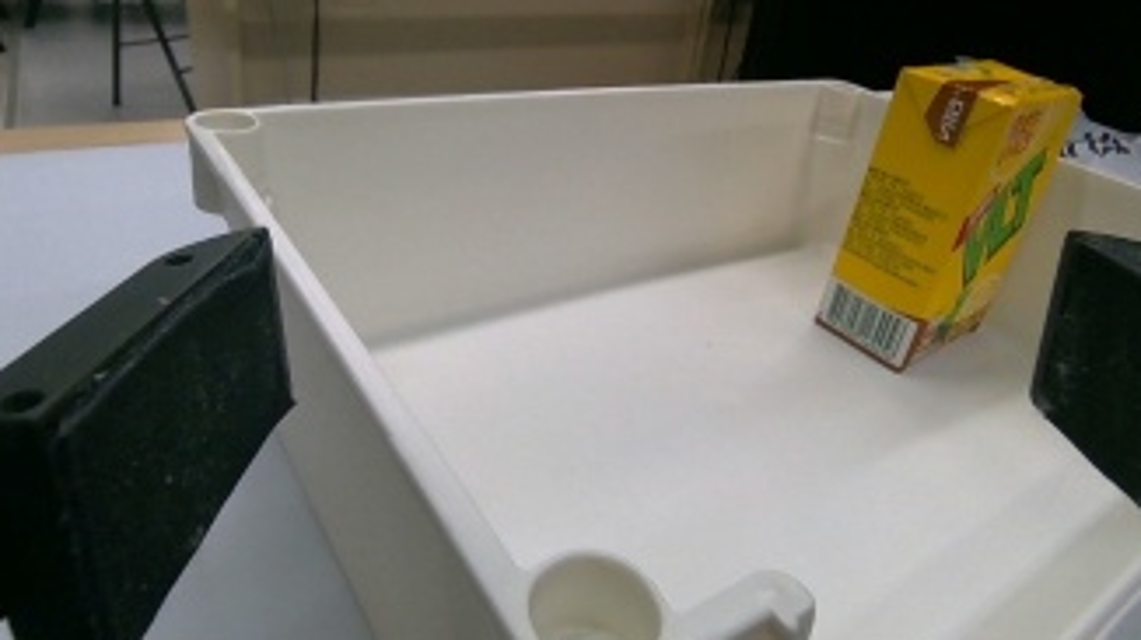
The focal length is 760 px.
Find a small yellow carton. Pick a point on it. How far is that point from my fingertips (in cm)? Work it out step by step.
Where the fingertips would meet: at (649, 255), depth ≈ 11.2 cm
Small yellow carton: at (981, 117), depth ≈ 25.2 cm
Ahead = object depth - fingertip depth = 25.2 - 11.2 = 14.0 cm
Right of the fingertips ≈ 12.4 cm
Down from the fingertips ≈ -4.4 cm
Straight-line distance = √(ahead² + right² + down²) = √(14.0² + 12.4² + (-4.4)²) = 19.2 cm
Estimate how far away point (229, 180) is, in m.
0.18
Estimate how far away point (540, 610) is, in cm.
9.1
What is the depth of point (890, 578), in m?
0.20
